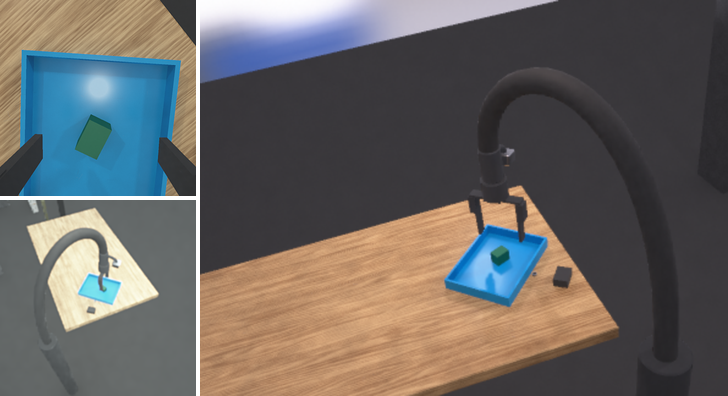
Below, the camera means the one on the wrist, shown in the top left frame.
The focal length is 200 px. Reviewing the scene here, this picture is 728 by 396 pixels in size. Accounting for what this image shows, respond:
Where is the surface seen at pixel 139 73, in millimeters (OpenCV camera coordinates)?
(45, -26, 214)

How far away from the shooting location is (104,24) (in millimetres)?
211

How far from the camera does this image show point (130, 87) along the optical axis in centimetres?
21.6

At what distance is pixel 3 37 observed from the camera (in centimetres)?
21.3

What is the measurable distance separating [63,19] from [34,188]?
0.632 ft

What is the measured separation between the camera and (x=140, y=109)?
0.219 metres

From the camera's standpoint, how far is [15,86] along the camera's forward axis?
0.220 meters

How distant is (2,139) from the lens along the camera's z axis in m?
0.228

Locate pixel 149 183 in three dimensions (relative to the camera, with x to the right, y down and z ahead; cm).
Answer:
(6.0, 9.8, 23.0)

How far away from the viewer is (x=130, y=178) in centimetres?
22.9

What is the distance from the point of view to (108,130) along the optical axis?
0.195 metres

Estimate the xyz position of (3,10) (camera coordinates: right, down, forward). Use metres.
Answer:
(-0.099, -0.092, 0.210)

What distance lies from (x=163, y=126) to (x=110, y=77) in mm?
77

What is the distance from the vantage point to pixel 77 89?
21.7 centimetres
